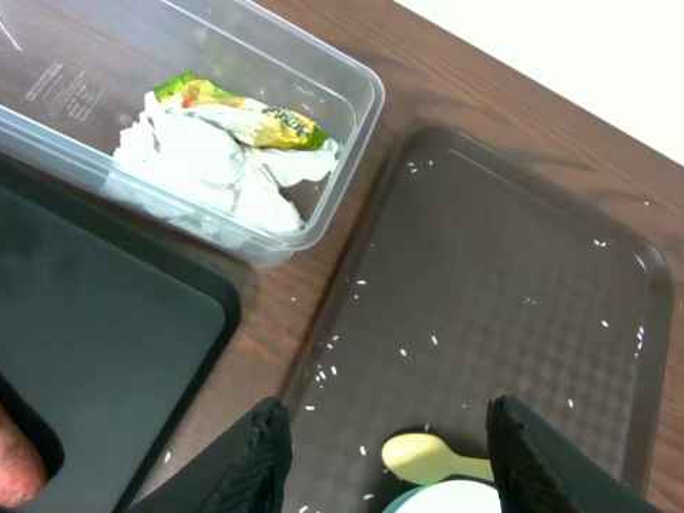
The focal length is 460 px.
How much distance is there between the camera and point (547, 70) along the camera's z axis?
44.2 cm

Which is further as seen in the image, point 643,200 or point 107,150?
point 643,200

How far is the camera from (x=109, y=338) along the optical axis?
0.306 meters

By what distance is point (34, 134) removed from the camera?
238mm

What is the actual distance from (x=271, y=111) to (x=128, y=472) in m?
0.249

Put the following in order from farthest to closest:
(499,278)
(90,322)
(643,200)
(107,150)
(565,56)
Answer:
(643,200), (565,56), (499,278), (107,150), (90,322)

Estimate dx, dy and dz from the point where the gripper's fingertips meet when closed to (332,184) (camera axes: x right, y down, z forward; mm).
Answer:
(-13, -76, 178)

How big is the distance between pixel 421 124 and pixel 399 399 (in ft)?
0.773

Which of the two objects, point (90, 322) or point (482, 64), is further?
point (482, 64)

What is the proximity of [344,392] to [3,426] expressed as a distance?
19.5cm

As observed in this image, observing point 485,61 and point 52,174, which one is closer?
point 52,174

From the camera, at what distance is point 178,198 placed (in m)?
0.250

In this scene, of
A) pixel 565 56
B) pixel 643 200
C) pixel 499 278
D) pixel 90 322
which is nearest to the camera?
pixel 90 322

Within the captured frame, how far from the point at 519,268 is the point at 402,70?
8.21 inches

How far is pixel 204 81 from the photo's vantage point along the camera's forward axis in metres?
0.348

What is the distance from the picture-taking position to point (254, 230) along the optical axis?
0.252 meters

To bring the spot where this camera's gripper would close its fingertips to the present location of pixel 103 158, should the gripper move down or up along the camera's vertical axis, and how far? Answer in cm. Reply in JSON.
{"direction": "up", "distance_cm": 8.2}

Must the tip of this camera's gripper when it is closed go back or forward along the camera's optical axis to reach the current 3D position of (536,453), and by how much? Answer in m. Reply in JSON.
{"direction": "back", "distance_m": 0.029}

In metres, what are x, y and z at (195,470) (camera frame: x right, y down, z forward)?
(-0.020, 0.030, 0.066)

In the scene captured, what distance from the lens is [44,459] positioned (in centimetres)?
28.2

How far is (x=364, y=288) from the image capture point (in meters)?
0.354

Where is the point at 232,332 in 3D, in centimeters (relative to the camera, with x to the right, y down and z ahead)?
(-7.3, 5.2, 32.4)

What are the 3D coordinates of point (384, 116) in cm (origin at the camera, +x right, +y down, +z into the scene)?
(3.7, -12.3, 40.3)

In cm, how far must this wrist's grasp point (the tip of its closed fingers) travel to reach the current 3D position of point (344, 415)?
24.4

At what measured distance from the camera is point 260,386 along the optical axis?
321mm

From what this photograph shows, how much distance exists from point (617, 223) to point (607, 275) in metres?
0.053

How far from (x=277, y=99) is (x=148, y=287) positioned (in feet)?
0.527
